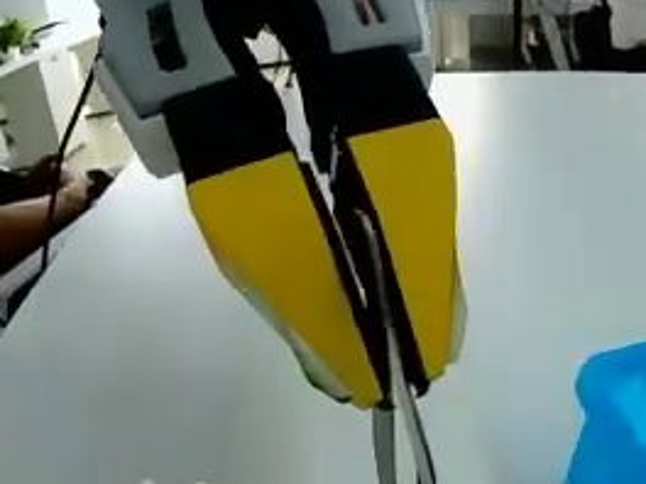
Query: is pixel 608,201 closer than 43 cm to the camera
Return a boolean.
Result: true
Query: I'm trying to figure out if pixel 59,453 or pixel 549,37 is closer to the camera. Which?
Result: pixel 59,453
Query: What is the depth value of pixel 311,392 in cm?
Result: 20.8
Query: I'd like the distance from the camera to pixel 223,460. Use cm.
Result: 18.1
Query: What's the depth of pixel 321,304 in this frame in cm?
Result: 8.4
